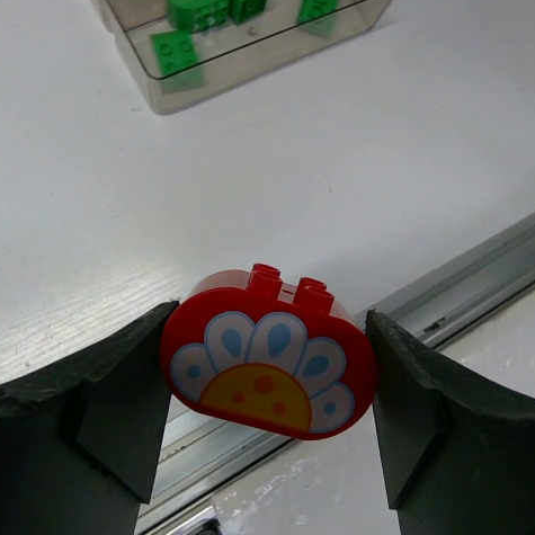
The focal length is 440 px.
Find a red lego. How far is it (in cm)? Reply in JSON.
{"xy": [261, 351], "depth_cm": 12.5}
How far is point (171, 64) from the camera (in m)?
0.350
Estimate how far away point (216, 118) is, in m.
0.377
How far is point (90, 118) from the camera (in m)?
0.353
